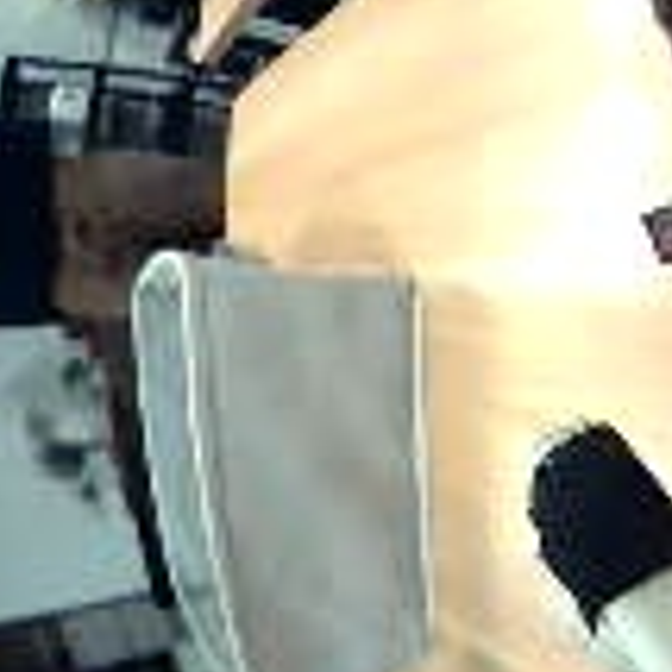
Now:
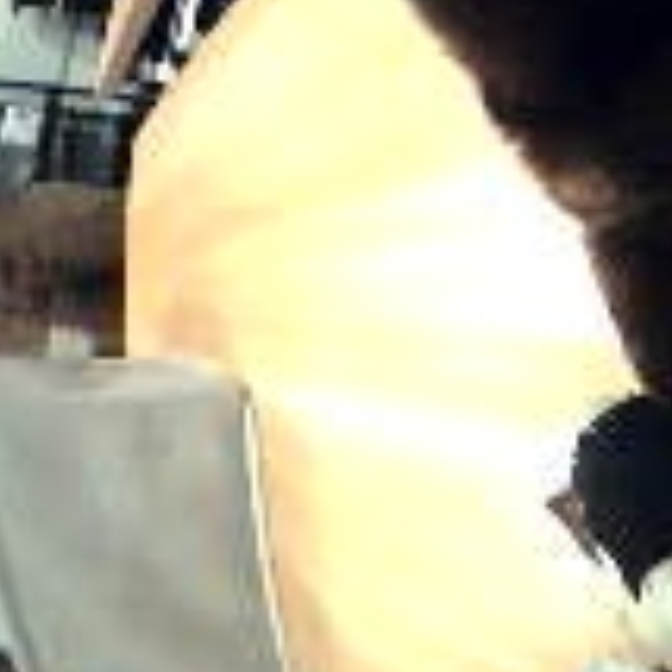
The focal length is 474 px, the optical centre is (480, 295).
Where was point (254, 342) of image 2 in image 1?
[418, 243]
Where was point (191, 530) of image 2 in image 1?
[368, 389]
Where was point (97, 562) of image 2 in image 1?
[294, 412]
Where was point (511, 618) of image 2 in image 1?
[659, 385]
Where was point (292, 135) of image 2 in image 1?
[459, 84]
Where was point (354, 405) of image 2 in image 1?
[530, 266]
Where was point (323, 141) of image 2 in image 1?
[495, 88]
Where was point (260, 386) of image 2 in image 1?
[424, 276]
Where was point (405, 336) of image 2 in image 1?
[577, 209]
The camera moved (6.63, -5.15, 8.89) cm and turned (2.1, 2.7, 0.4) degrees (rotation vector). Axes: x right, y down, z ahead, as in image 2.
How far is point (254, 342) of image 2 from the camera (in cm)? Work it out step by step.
Match in image 1: (418, 243)
Lens distortion: too large to triangulate
Depth ≈ 25.2 cm
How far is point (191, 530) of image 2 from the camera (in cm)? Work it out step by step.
Match in image 1: (368, 389)
Lens distortion: too large to triangulate
Depth ≈ 21.4 cm
